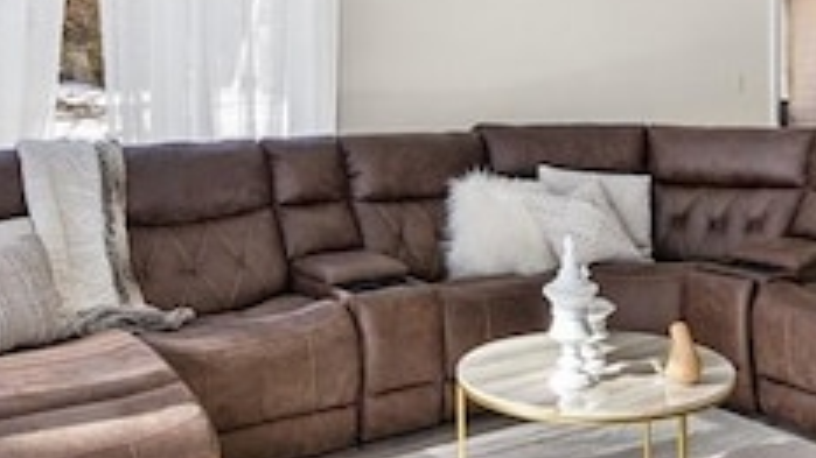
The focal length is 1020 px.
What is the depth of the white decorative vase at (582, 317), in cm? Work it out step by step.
Edge pixels: (566, 235), (579, 396)
Physical span ≈ 39.8 cm
Span in the image = √((579 - 566)² + (396 - 235)²) = 162 px
Distance = focal length · physical span / span in the image = 1020 · 39.8 / 162 = 250.6 cm
